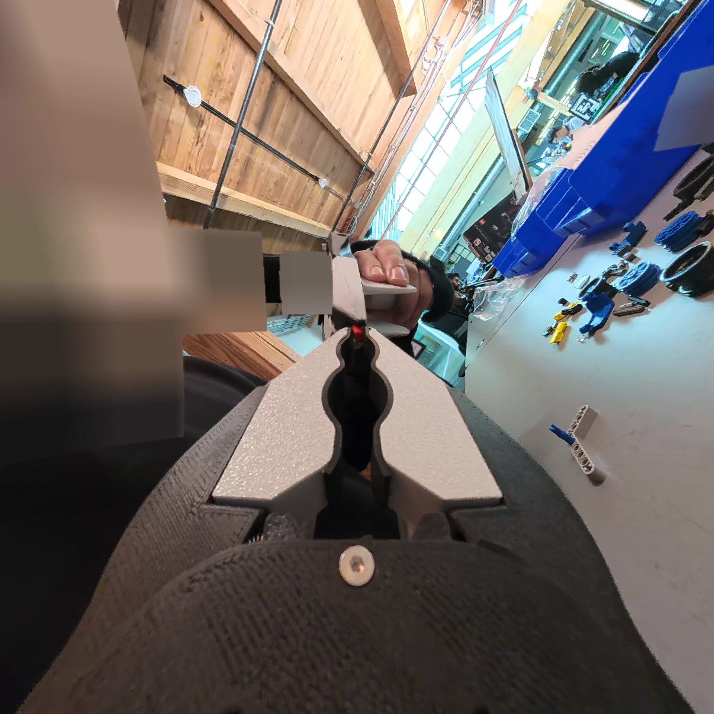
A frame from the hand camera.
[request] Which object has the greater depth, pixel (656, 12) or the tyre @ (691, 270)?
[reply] pixel (656, 12)
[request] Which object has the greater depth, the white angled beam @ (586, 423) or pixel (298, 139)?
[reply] pixel (298, 139)
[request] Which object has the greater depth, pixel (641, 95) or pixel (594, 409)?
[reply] pixel (641, 95)
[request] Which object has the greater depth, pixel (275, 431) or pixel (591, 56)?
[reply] pixel (591, 56)
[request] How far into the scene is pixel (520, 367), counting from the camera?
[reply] 41.6 centimeters
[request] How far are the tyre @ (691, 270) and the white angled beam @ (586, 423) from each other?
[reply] 11.9 centimeters
